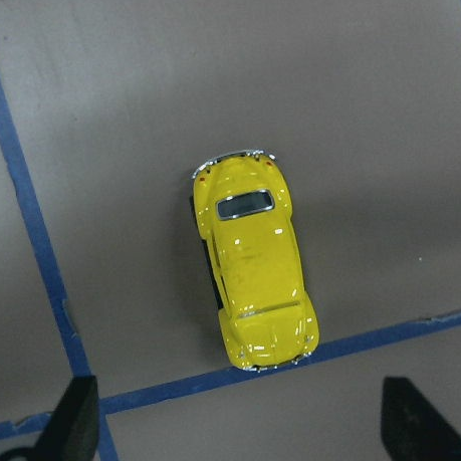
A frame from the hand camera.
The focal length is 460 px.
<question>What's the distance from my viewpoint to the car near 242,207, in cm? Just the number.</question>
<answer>20.9</answer>
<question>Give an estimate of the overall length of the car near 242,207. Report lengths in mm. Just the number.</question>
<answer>105</answer>
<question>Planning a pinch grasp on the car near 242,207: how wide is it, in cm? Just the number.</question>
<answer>4.2</answer>
